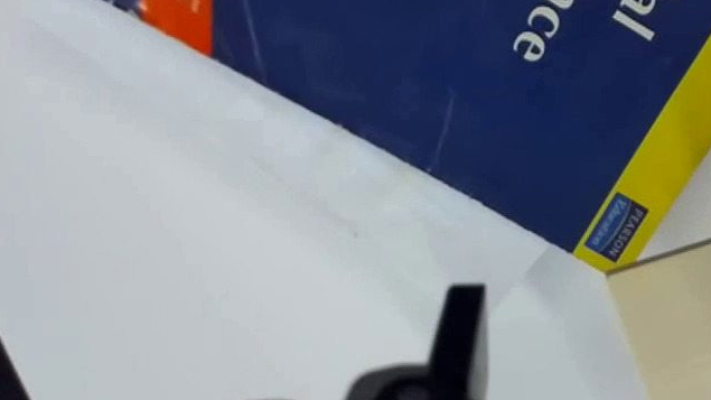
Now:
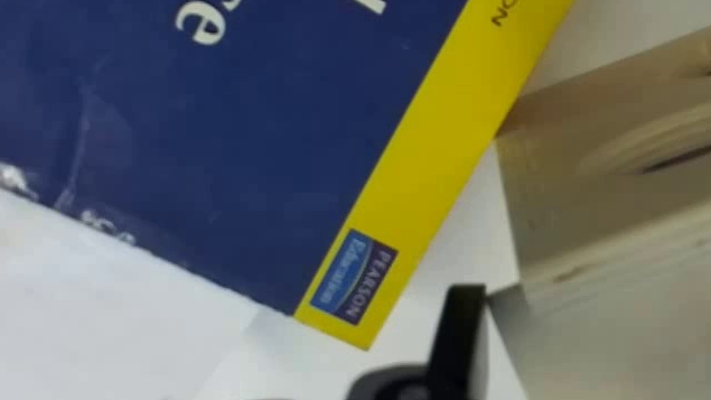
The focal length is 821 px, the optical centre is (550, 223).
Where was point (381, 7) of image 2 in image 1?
[651, 35]
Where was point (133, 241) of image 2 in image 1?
[472, 195]
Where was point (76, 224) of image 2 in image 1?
[435, 182]
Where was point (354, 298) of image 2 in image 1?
[615, 242]
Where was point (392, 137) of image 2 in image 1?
[651, 127]
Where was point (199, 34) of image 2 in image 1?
[528, 54]
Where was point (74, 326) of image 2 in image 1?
[421, 253]
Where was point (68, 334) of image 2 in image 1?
[417, 258]
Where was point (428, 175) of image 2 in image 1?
[673, 155]
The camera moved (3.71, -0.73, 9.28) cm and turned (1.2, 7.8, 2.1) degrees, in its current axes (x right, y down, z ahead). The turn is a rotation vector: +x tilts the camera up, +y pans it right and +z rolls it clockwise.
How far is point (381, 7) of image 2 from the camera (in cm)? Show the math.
Same point in image 1: (651, 35)
Lens distortion: small
Without the rotation = (651, 35) rotated by (-1.2, -7.8, -2.1) degrees = (532, 53)
Disparity in x = 532 - 381 = 151 px
Pixels from centre = 532 - 550 = -18 px
Depth = (focal length × move right - pixels from centre × move ahead) / disparity = (821 × 3.71 - (-18) × 9.28) / 151 = (3045.91 - (-167.04)) / 151 = 3212.95 / 151 = 21.3 cm
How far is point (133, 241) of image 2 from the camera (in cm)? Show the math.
Same point in image 1: (472, 195)
Lens distortion: small
Without the rotation = (472, 195) rotated by (-1.2, -7.8, -2.1) degrees = (356, 217)
Disparity in x = 356 - 133 = 223 px
Pixels from centre = 356 - 550 = -194 px
Depth = (focal length × move right - pixels from centre × move ahead) / disparity = (821 × 3.71 - (-194) × 9.28) / 223 = (3045.91 - (-1800.32)) / 223 = 4846.23 / 223 = 21.7 cm
